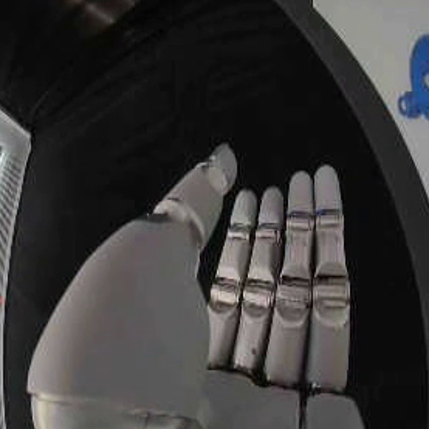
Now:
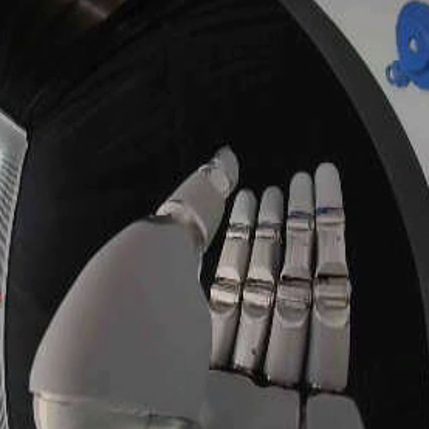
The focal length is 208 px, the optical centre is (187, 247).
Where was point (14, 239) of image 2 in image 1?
[16, 241]
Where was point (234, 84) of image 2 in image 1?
[239, 95]
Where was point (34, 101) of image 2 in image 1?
[39, 104]
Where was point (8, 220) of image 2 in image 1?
[10, 223]
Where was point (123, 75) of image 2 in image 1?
[128, 81]
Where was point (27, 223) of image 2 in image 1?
[29, 226]
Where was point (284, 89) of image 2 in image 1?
[289, 101]
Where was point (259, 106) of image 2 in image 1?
[264, 117]
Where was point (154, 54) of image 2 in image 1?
[159, 62]
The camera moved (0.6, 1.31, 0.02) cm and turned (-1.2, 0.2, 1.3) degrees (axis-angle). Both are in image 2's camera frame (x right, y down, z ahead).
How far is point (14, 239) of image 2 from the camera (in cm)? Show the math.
Same point in image 1: (16, 241)
Lens distortion: too large to triangulate
Depth by eye ≈ 117.2 cm
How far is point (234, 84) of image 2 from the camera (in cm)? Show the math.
Same point in image 1: (239, 95)
Lens distortion: too large to triangulate
Depth by eye ≈ 68.3 cm
